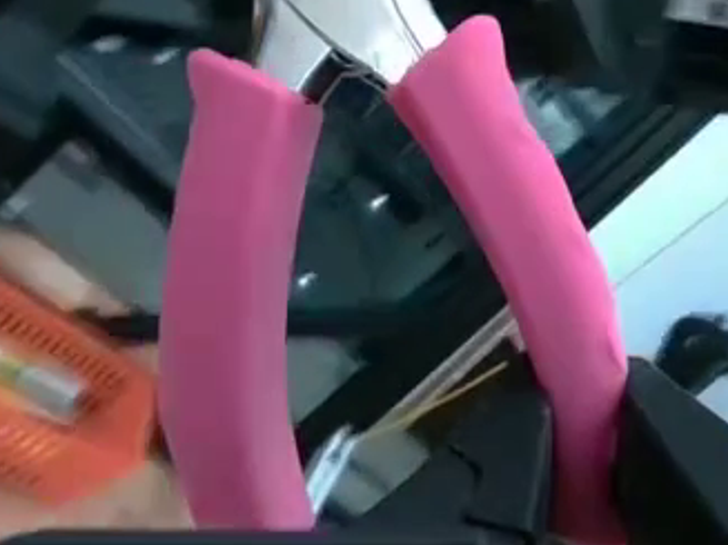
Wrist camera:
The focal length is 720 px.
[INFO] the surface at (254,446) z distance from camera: 10.3 cm.
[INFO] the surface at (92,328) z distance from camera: 58.5 cm.
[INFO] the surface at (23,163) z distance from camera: 54.3 cm.
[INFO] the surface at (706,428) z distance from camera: 7.5 cm.
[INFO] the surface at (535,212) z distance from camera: 9.2 cm.
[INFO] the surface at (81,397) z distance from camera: 56.7 cm.
